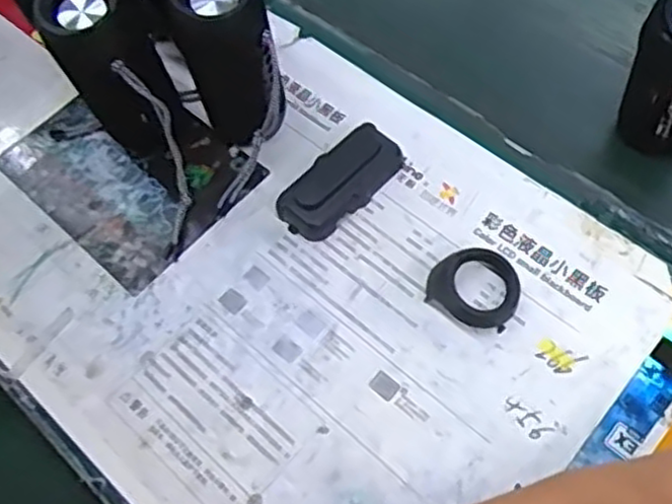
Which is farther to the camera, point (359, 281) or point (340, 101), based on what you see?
point (340, 101)

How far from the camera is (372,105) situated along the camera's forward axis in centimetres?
64.6

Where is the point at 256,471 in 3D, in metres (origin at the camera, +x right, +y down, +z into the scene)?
(-0.051, 0.146, 0.507)

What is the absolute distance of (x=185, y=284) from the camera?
582 mm

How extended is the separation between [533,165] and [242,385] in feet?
0.918

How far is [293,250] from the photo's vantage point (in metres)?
0.578

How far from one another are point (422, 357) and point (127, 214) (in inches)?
10.79

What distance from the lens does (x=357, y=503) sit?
0.488 meters

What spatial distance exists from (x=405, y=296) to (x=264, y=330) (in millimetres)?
107

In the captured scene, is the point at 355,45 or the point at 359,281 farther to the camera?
the point at 355,45

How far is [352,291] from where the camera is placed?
0.558 meters

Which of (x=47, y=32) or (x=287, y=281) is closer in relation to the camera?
(x=47, y=32)

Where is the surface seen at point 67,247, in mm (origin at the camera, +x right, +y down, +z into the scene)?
(-212, -4, 610)

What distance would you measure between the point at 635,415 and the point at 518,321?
3.89 inches

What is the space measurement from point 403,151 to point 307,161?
7.9 cm

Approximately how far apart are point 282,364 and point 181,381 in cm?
7.3

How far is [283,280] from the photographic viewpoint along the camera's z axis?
568mm

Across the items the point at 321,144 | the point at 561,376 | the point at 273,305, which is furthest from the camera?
the point at 321,144

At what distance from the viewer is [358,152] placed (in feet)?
1.918

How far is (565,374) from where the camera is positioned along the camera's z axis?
499 millimetres

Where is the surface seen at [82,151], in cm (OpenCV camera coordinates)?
(-21.8, -8.8, 65.8)

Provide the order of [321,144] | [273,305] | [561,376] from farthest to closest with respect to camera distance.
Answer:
[321,144] → [273,305] → [561,376]

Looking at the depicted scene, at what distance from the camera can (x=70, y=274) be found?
1.964ft
